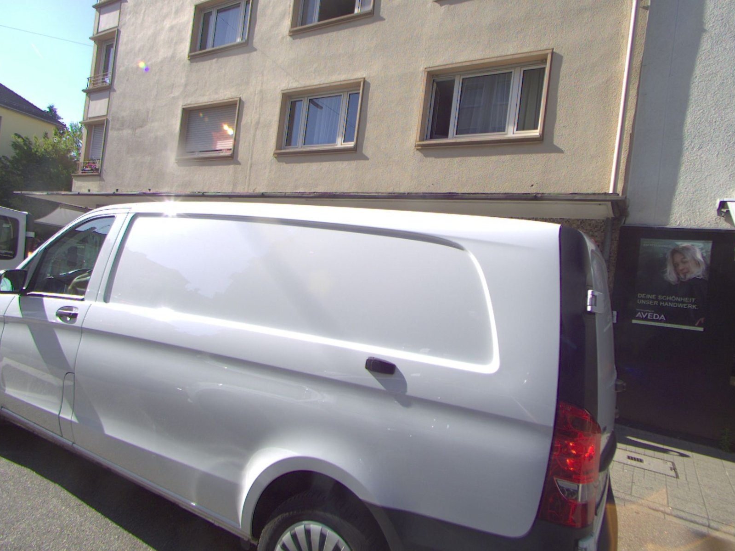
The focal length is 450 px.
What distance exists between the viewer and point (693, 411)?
19.8 feet

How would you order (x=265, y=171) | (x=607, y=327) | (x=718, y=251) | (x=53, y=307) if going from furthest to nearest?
(x=265, y=171) > (x=718, y=251) > (x=53, y=307) > (x=607, y=327)

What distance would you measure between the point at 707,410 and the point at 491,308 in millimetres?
6200

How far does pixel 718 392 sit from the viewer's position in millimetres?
5919

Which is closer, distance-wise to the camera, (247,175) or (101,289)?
(101,289)

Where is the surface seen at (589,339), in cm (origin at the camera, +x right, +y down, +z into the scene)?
(73, 20, 148)

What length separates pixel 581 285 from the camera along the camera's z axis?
150cm

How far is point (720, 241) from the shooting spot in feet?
19.8

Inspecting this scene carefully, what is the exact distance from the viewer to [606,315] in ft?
4.89

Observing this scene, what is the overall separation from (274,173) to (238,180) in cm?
118

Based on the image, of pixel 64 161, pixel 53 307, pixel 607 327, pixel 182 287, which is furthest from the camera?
pixel 64 161

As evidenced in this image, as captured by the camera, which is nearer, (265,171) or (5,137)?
(265,171)

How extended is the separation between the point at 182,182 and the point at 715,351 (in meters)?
12.0

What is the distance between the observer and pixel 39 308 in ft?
10.1

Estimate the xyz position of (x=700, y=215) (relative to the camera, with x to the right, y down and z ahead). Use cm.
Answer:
(461, -79, 623)

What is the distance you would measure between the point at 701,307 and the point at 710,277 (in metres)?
0.41

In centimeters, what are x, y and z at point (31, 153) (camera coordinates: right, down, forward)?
(-2742, -953, 3758)

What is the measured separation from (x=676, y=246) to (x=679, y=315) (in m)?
0.93

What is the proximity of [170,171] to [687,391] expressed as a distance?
1259cm

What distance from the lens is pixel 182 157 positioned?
41.6 ft

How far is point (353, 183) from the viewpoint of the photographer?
938 cm

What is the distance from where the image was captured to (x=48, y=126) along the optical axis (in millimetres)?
42149

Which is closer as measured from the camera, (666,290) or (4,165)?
(666,290)
